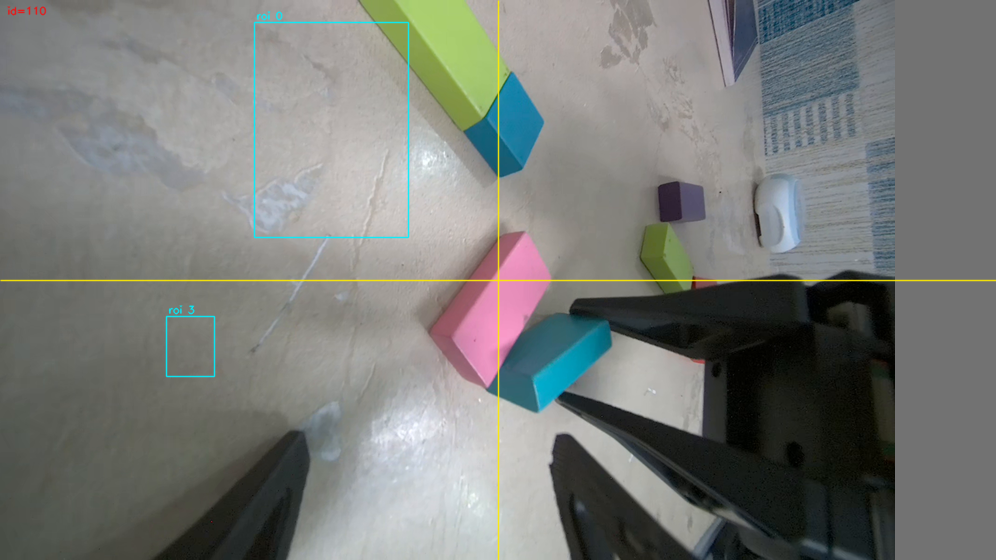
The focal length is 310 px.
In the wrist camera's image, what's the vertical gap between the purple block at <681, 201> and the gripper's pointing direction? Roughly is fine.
Offset is 24 millimetres up.
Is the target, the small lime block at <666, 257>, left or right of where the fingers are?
Looks like right.
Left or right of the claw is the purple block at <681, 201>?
It's right for the purple block at <681, 201>.
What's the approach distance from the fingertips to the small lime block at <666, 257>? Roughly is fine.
Approximately 143 millimetres.
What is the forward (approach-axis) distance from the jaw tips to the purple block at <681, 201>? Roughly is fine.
Roughly 181 millimetres ahead of the tips.
